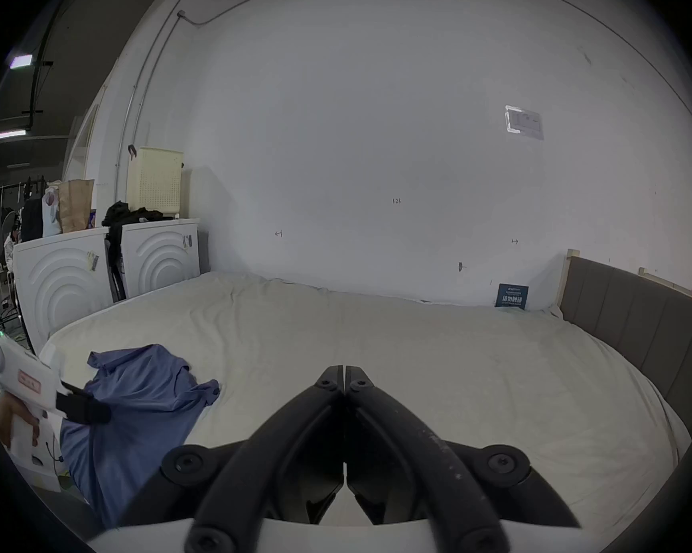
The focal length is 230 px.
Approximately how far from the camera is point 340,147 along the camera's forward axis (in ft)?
3.36

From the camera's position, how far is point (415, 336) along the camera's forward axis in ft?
2.22

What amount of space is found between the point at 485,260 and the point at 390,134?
0.76m

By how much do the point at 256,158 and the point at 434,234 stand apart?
1096mm

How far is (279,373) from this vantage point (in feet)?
1.55

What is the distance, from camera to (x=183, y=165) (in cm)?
129.7

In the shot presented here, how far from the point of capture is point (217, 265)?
142.2 centimetres

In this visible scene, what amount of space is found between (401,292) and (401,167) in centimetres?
60.6

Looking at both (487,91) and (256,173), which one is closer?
(487,91)

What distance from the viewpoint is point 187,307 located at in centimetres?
72.2

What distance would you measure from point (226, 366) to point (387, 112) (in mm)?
1223

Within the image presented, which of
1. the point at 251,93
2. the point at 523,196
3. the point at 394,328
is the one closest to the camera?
the point at 394,328

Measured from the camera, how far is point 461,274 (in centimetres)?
99.6

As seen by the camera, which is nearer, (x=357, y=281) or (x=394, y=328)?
(x=394, y=328)

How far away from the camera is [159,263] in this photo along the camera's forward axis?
3.291 feet

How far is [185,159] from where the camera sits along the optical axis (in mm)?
1352

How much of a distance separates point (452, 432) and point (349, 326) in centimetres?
46.3

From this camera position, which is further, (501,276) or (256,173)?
(256,173)

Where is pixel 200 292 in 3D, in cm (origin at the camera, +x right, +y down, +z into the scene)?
(-65.7, 7.5, 89.2)

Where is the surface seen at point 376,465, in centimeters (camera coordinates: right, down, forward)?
(1.1, 6.8, 6.3)

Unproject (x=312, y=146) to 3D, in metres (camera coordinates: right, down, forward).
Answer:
(-0.182, -0.688, 1.064)

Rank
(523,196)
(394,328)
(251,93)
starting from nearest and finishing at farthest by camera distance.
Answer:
(394,328), (523,196), (251,93)

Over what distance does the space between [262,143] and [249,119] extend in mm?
234
